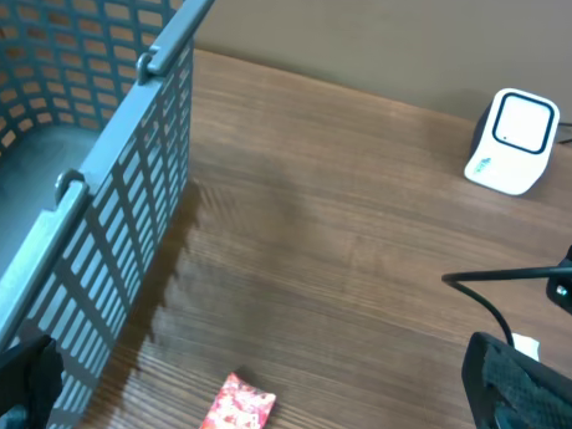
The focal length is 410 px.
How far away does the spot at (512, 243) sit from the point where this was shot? 55.1 cm
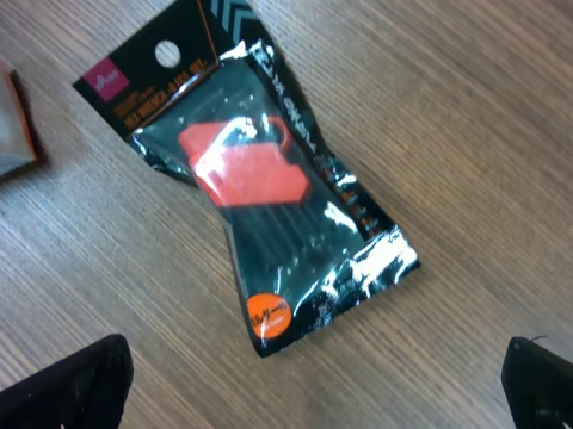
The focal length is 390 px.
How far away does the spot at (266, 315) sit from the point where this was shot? 15.9 cm
